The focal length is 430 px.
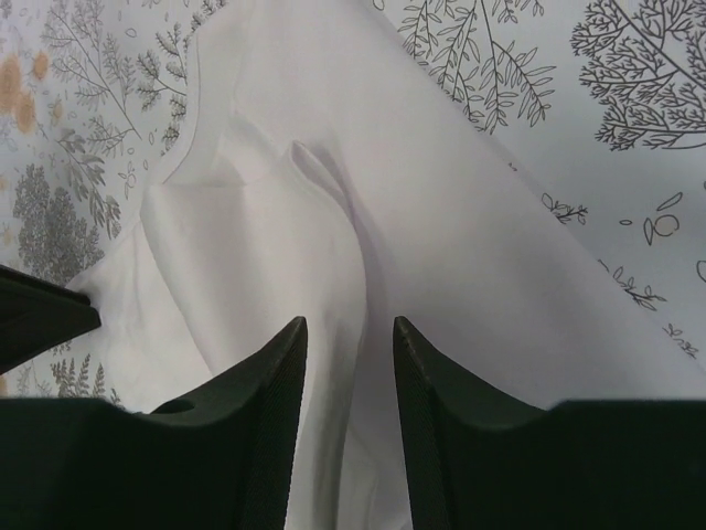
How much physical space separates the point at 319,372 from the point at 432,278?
0.197 ft

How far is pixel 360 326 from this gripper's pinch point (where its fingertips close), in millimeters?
25

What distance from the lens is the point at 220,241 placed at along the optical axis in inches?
7.51

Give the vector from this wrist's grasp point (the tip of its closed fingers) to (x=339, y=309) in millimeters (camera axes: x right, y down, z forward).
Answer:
(-4, -3, 29)

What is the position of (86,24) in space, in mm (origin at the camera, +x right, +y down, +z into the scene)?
(-175, -161, 281)

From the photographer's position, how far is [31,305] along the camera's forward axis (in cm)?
22.9

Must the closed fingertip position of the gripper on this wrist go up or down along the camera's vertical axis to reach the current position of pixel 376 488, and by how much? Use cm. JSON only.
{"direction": "down", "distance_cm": 6.5}

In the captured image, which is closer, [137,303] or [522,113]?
[522,113]

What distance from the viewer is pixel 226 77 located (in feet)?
0.687

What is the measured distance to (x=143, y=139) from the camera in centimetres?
24.8

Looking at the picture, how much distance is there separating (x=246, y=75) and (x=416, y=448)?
17.9cm

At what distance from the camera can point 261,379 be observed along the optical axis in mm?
90

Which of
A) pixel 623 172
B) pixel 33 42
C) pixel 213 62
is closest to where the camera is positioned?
pixel 623 172

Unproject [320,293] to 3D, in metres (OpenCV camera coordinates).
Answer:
(-0.014, 0.010, 0.182)

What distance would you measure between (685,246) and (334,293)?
0.386 ft

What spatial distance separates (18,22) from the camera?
333 millimetres

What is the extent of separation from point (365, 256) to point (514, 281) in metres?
0.057

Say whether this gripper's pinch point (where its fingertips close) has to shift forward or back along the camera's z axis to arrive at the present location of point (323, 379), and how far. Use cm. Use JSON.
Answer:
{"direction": "forward", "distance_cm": 2.6}

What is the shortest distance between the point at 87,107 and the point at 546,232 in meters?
0.291

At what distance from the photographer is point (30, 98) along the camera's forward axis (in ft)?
1.062

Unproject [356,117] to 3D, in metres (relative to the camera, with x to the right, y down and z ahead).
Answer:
(0.001, -0.061, 0.173)

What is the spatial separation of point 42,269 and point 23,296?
104mm

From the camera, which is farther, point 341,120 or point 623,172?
point 341,120

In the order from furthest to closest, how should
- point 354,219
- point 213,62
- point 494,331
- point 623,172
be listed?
1. point 213,62
2. point 354,219
3. point 494,331
4. point 623,172

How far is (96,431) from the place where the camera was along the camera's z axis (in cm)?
3.5

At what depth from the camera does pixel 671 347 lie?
11.9 cm
